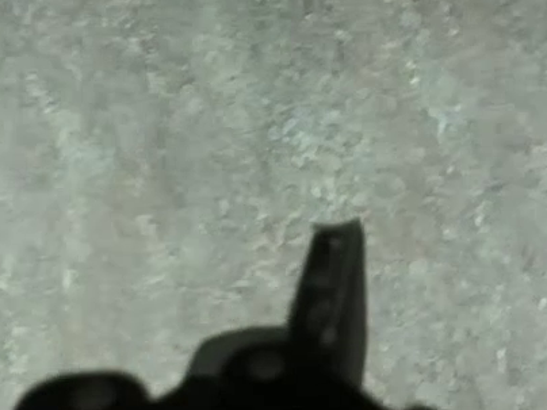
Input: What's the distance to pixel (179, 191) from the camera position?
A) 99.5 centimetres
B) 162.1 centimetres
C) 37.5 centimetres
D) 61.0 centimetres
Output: A
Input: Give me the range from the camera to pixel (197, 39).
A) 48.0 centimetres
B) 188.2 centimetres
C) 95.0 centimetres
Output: C
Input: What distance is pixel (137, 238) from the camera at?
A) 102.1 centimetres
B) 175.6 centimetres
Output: A
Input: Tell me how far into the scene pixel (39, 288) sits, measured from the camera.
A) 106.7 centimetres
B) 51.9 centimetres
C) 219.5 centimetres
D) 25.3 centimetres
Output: A
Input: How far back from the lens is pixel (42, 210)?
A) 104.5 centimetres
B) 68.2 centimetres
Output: A
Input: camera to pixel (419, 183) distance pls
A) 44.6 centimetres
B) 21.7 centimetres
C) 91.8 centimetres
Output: C
